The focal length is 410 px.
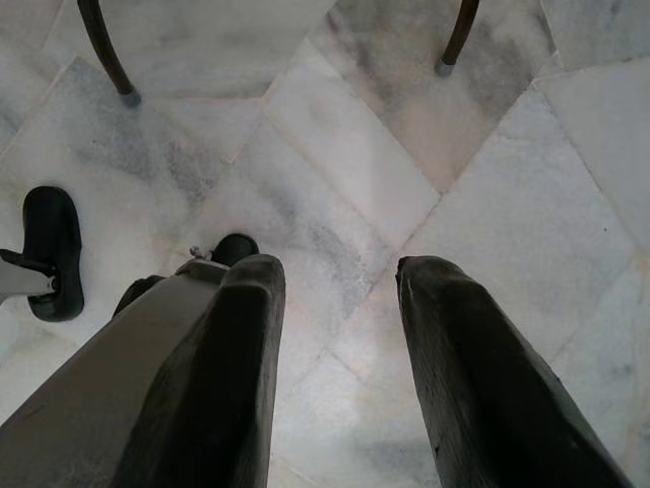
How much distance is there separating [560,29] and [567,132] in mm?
160

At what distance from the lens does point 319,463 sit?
67.9cm

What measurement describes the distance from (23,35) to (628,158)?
0.945 metres

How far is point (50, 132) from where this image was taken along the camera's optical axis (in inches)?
23.38

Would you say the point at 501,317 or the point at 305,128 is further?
the point at 305,128

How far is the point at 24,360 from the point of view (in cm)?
62.7

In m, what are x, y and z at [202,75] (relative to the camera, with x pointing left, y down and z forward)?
(0.180, -0.248, 0.608)

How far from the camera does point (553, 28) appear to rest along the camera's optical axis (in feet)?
2.101

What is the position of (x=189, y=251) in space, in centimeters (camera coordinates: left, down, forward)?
(20.4, 1.4, 62.6)

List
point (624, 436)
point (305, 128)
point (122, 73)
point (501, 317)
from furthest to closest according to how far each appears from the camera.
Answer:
point (624, 436) → point (305, 128) → point (122, 73) → point (501, 317)

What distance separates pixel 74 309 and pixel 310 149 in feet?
1.391

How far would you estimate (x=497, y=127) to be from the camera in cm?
65.1

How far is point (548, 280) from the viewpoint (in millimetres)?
677

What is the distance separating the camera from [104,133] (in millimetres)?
601

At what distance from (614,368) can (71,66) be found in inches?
39.15

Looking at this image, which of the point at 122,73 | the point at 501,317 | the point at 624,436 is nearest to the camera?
the point at 501,317

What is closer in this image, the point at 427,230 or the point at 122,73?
the point at 122,73

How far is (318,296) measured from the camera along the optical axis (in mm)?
648

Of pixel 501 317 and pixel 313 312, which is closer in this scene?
pixel 501 317

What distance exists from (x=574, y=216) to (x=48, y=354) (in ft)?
2.834

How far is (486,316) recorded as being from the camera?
0.221 ft

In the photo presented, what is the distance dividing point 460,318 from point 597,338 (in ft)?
2.576

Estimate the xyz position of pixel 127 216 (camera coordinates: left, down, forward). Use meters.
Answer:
(0.294, -0.040, 0.615)
